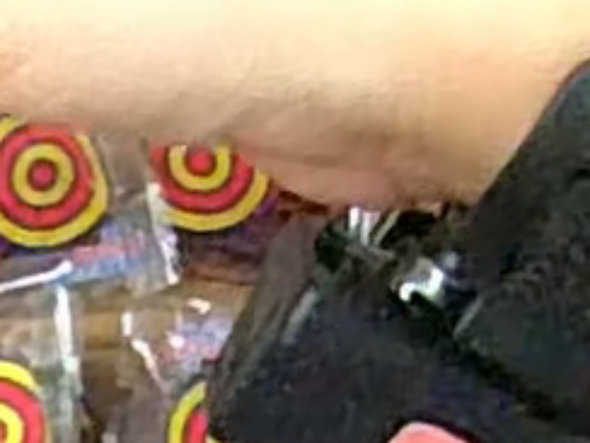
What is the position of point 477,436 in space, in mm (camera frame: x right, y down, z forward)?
(24, 28, 224)

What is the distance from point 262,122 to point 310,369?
0.05 metres

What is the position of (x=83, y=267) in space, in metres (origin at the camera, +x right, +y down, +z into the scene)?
(-0.038, 0.008, 0.304)

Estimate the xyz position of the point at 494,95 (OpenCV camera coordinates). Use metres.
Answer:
(0.021, -0.013, 0.186)

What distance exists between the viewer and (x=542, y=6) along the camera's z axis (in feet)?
0.61

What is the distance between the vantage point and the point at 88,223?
1.004 ft

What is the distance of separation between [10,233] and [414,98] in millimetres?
135

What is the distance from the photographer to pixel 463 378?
0.22m

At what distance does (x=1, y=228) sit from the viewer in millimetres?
305

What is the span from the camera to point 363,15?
7.28 inches

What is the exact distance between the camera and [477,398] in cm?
22.2

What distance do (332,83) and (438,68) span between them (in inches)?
0.45

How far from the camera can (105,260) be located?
304 mm

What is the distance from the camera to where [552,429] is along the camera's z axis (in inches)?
8.63

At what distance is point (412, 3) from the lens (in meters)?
0.18
